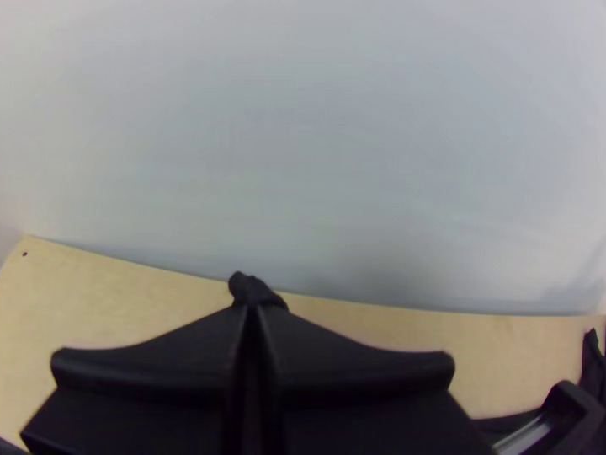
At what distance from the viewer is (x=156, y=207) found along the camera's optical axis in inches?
8.61

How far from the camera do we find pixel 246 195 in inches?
8.56

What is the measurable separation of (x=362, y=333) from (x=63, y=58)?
1.080 ft

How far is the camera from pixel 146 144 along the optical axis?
18.0cm

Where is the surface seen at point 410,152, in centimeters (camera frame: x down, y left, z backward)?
(-5.4, -8.0, -19.9)

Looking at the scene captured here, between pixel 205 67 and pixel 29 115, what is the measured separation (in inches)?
6.23

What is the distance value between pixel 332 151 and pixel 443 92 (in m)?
0.09

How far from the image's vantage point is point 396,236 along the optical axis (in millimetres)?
253

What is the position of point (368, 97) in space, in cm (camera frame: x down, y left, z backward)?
(-8.3, -4.5, -17.1)

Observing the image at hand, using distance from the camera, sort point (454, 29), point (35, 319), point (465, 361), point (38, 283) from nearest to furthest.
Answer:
point (454, 29), point (35, 319), point (38, 283), point (465, 361)

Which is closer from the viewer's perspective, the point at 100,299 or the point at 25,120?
the point at 25,120

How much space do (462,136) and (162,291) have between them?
0.923ft

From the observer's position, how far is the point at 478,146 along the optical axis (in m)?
0.19

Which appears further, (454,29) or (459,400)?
(459,400)

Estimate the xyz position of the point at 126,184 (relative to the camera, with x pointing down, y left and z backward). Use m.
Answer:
(-0.036, 0.140, -0.201)

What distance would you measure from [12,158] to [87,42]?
5.95 inches

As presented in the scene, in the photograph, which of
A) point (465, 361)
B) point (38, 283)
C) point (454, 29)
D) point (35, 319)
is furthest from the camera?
point (465, 361)

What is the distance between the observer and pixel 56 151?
0.556 feet

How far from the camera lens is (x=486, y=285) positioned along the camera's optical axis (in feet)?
1.03

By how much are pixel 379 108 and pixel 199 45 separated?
0.389 feet

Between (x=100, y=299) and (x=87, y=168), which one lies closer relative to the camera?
(x=87, y=168)

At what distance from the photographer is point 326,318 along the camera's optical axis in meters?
0.25

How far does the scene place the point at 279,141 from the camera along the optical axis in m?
0.19
